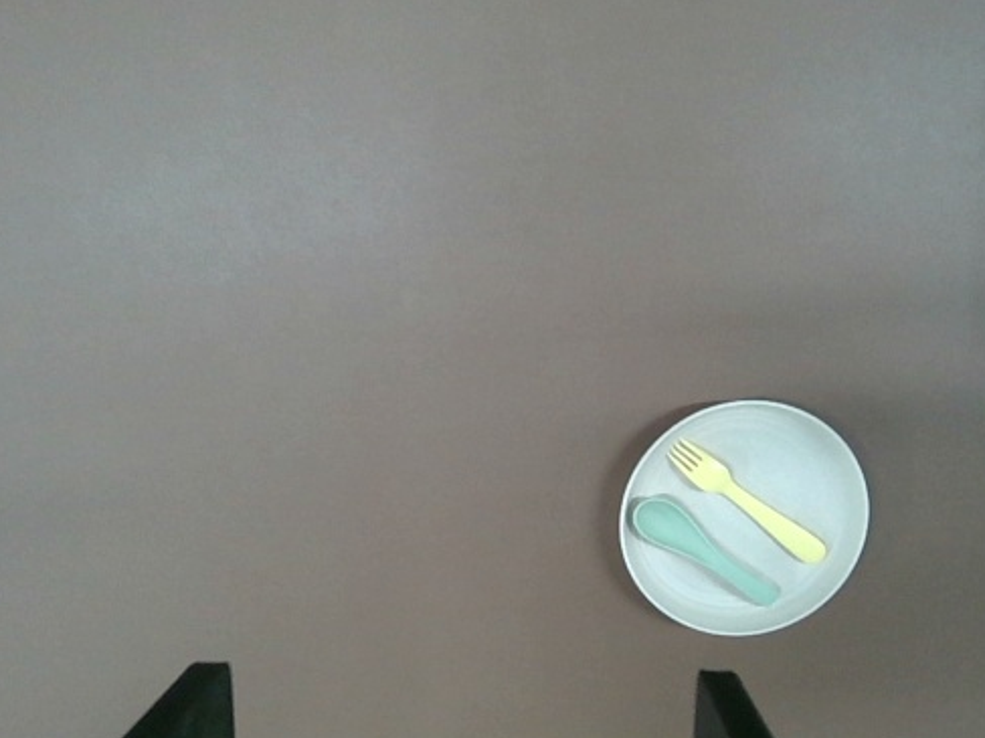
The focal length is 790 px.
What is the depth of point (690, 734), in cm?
69.2
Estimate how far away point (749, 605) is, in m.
0.659
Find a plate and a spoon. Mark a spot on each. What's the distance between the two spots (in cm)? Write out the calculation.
Plate: at (747, 518), depth ≈ 64.6 cm
Spoon: at (704, 546), depth ≈ 64.6 cm
Offset across the image ≈ 4.2 cm
Depth offset = 64.6 - 64.6 = 0.0 cm
Distance = √(offset across the image² + depth offset²) = √(4.2² + 0.0²) = 4.2 cm
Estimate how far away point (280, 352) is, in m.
0.621
